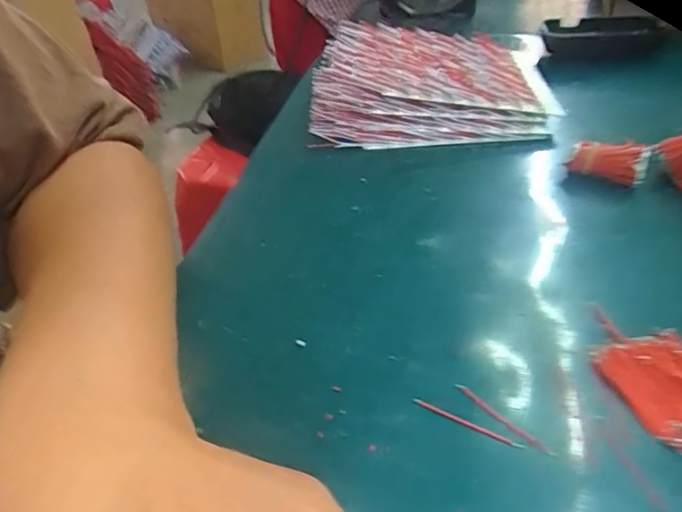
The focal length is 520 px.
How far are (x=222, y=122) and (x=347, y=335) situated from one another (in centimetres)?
74.1

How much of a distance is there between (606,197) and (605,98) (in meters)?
0.27

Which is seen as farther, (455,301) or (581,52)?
(581,52)

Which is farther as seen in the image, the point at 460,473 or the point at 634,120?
the point at 634,120

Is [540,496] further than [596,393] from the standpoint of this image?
No

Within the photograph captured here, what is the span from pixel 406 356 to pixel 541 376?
6.1 cm

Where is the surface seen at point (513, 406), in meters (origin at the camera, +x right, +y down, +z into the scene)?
(0.075, 0.065, 0.224)

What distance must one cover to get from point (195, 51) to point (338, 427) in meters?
2.49

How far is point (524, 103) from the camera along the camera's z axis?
392mm

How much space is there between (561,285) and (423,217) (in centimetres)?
9.5

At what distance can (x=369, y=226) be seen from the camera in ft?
1.08

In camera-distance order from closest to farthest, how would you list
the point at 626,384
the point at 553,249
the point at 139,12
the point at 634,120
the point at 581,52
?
1. the point at 626,384
2. the point at 553,249
3. the point at 581,52
4. the point at 634,120
5. the point at 139,12

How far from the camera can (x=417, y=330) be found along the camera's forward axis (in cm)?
26.0

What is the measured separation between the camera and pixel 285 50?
1.16 metres

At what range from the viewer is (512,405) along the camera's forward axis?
225 mm

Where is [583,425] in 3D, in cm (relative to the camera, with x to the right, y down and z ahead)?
(10.1, 7.1, 21.7)

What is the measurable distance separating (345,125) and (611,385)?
0.881 feet

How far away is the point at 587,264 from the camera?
0.924 ft

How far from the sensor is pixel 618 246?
0.29 meters

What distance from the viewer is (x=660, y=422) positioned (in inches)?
8.30

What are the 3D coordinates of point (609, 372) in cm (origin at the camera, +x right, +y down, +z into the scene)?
(11.9, 5.2, 22.9)

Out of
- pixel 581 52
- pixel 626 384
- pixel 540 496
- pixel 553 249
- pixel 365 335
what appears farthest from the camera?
pixel 581 52

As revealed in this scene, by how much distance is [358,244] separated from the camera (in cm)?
31.8
